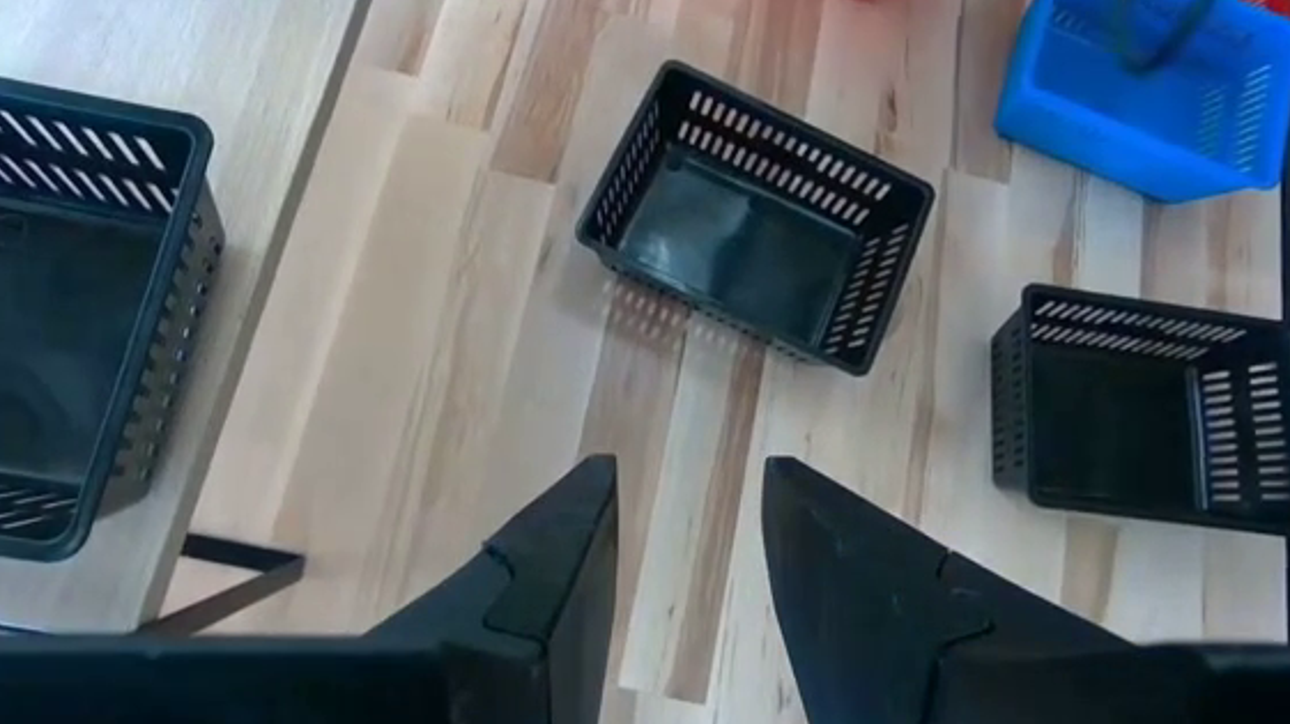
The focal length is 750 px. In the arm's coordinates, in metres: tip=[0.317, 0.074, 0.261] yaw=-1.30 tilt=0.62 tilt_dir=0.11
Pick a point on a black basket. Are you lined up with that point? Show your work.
Black basket: at (56, 210)
Spot straight below the gripper: (597, 544)
Offset right in the picture ≈ -0.179 m
Offset up in the picture ≈ 0.098 m
Picture right, in the arm's axes = (cos(yaw), sin(yaw)) = (cos(-1.30), sin(-1.30)) = (0.267, -0.964)
Picture up, in the arm's axes = (-sin(yaw), cos(yaw)) = (0.964, 0.267)
Move = offset right × picture right + offset up × picture up = -0.179 × (0.267, -0.964) + 0.098 × (0.964, 0.267) = (0.047, 0.199) m
Goal = tip + move = (0.317, 0.074) + (0.047, 0.199) = (0.364, 0.273) m
Distance to move = √(0.047² + 0.199²) = 0.204 m
Lined up (within 0.02 m)? 0.204 ≥ 0.02, so no
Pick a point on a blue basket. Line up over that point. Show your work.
Blue basket: at (1102, 127)
Spot straight below the gripper: (597, 544)
Offset right in the picture ≈ 0.279 m
Offset up in the picture ≈ 0.226 m
Picture right, in the arm's axes = (cos(yaw), sin(yaw)) = (cos(-1.30), sin(-1.30)) = (0.267, -0.964)
Picture up, in the arm's axes = (-sin(yaw), cos(yaw)) = (0.964, 0.267)
Move = offset right × picture right + offset up × picture up = 0.279 × (0.267, -0.964) + 0.226 × (0.964, 0.267) = (0.292, -0.209) m
Goal = tip + move = (0.317, 0.074) + (0.292, -0.209) = (0.609, -0.135) m
Distance to move = √(0.292² + (-0.209)²) = 0.359 m
Lined up already (within 0.02 m)? 0.359 ≥ 0.02, so no
